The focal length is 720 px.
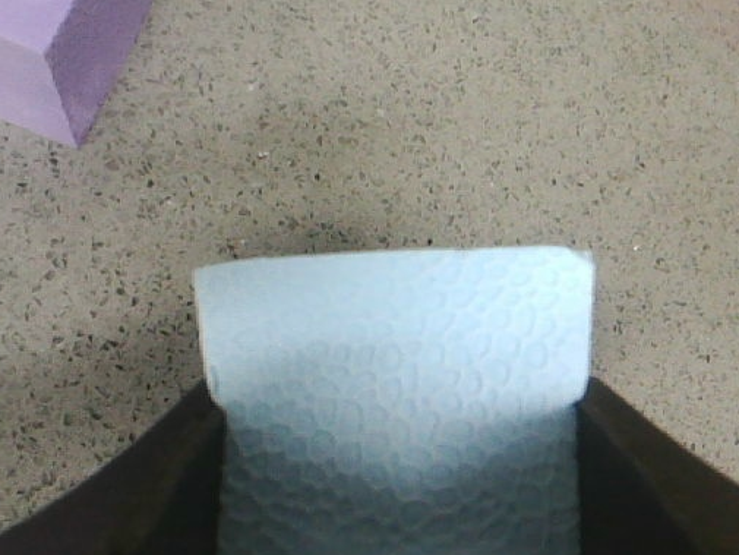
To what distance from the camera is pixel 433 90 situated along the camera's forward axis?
27.0cm

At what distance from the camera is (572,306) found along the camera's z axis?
105 millimetres

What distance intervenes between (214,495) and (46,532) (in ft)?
0.094

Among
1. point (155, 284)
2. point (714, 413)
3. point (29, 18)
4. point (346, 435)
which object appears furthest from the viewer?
point (714, 413)

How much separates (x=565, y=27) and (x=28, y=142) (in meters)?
0.207

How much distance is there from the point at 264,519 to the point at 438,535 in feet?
0.081

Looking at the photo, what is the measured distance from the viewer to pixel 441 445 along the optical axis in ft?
0.341

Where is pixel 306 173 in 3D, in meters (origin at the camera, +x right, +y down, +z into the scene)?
(-0.022, -0.036, 0.250)

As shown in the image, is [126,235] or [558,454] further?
[126,235]

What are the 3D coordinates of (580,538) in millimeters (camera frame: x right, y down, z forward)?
(30, 37, 103)

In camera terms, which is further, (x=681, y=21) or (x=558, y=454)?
(x=681, y=21)

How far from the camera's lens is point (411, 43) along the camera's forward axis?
0.895 feet

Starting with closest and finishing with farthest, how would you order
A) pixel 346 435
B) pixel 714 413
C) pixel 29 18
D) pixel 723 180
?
pixel 346 435, pixel 29 18, pixel 714 413, pixel 723 180

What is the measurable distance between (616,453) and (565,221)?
191mm

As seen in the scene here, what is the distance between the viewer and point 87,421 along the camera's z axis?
21.6 centimetres

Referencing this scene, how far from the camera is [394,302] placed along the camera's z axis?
104 millimetres

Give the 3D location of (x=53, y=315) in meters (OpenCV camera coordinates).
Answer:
(-0.094, 0.011, 0.220)

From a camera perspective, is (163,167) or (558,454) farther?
(163,167)

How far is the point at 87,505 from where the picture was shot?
0.080 metres

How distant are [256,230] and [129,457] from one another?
0.511ft

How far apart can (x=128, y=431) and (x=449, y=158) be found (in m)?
0.143

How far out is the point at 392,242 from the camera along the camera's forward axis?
0.252m

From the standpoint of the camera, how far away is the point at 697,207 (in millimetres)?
288
